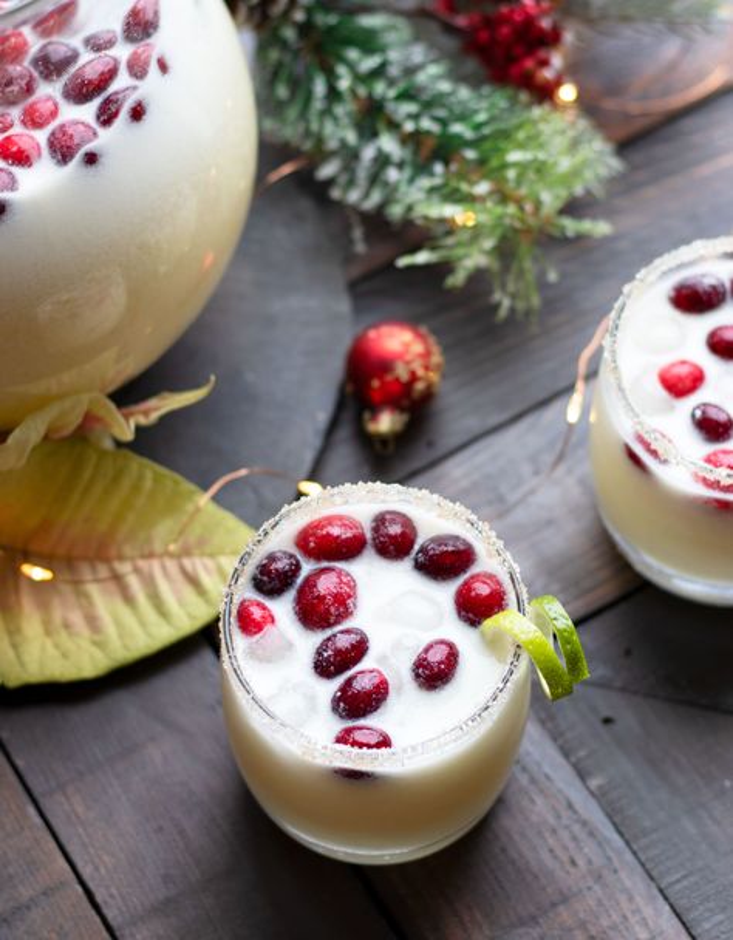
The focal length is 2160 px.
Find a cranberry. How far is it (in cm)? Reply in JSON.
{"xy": [331, 538], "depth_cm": 60.1}
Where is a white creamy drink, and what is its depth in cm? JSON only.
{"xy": [375, 670], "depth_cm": 57.9}
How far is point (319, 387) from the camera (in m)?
0.71
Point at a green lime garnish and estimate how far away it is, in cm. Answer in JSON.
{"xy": [545, 643], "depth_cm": 56.0}
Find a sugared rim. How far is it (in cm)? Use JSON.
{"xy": [331, 749], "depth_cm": 56.0}
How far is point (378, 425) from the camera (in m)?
0.69
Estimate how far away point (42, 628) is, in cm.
65.5
